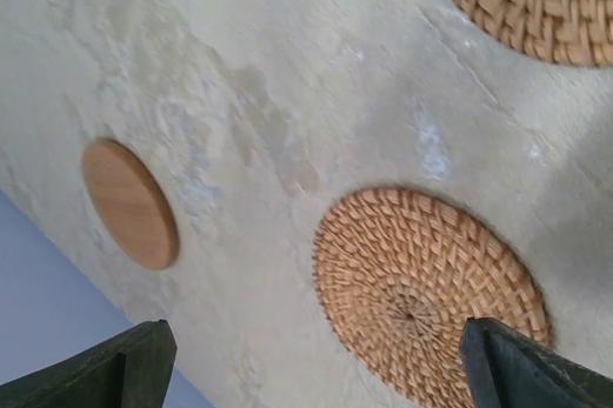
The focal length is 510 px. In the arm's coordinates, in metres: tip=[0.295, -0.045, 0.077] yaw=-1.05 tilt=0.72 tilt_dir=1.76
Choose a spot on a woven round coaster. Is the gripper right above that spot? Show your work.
Woven round coaster: pixel (417, 272)
Going straight down, the gripper lands at: (422, 244)
Error right in the image ≈ -0.002 m
Error up in the image ≈ -0.014 m
Image right, in the arm's axes = (cos(yaw), sin(yaw)) = (cos(-1.05), sin(-1.05)) = (0.498, -0.867)
Image up, in the arm's axes = (-sin(yaw), cos(yaw)) = (0.867, 0.498)
Move = error right * image right + error up * image up = -0.002 * (0.498, -0.867) + (-0.014) * (0.867, 0.498) = (-0.013, -0.005) m
Target = tip + move = (0.295, -0.045) + (-0.013, -0.005) = (0.282, -0.050) m
Length of the move = sqrt((-0.013)^2 + (-0.005)^2) = 0.014 m
Lined up (within 0.02 m)? 0.014 < 0.02, so yes
